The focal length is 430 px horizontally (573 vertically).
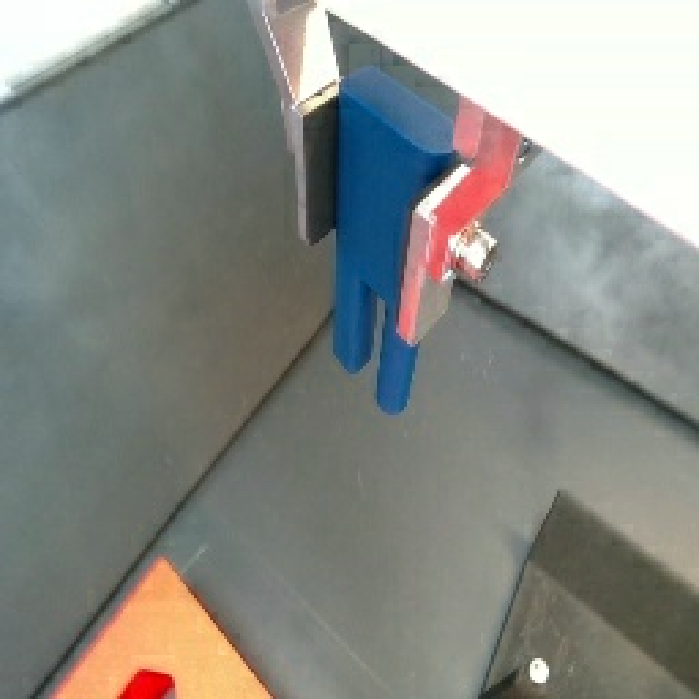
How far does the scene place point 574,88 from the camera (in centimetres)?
6.8

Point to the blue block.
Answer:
(386,230)

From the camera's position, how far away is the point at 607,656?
25.1cm

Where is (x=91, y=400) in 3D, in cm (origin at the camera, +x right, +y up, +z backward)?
(-15.7, -2.2, -26.6)

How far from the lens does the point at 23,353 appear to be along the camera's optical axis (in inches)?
9.71

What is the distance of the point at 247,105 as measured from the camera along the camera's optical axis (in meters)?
0.34

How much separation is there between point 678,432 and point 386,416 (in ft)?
0.74

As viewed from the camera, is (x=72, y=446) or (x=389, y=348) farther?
(x=72, y=446)

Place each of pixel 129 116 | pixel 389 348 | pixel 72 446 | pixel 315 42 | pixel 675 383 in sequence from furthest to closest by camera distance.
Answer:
pixel 675 383 > pixel 129 116 > pixel 72 446 > pixel 389 348 > pixel 315 42

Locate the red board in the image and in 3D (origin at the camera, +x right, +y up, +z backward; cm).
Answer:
(154, 645), at (-9.6, -11.3, -21.7)

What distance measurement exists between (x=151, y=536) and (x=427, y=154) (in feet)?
0.87

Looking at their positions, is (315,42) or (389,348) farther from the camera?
(389,348)

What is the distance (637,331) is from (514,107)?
13.02 inches

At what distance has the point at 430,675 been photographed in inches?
9.99

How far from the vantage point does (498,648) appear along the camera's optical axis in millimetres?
254

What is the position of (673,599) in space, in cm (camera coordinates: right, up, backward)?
(19.0, -10.6, -24.3)

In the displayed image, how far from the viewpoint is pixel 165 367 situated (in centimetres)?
29.4

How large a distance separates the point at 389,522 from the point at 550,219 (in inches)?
9.23

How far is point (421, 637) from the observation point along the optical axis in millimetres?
264
